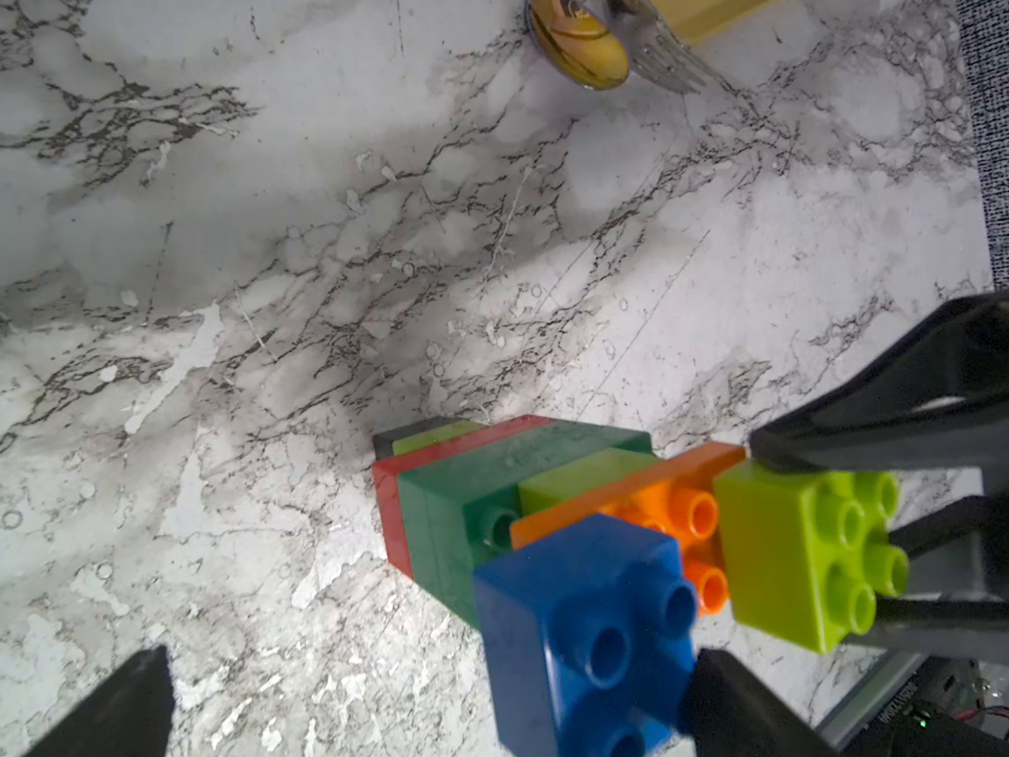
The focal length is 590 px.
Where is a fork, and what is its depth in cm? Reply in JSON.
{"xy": [659, 56], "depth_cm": 29.1}
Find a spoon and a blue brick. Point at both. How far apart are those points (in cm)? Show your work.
Spoon: pixel (572, 38), depth: about 24.9 cm
Blue brick: pixel (589, 600), depth: about 8.4 cm
Difference across the image: about 16.1 cm
Depth difference = 24.9 - 8.4 = 16.5 cm
Straight-line distance = sqrt(difference across the image^2 + depth difference^2) = sqrt(16.1^2 + 16.5^2) = 23.1 cm
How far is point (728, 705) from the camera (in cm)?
7.2
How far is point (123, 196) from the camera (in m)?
0.184
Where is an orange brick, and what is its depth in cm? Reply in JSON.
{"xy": [659, 498], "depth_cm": 12.1}
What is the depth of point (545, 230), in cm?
26.0
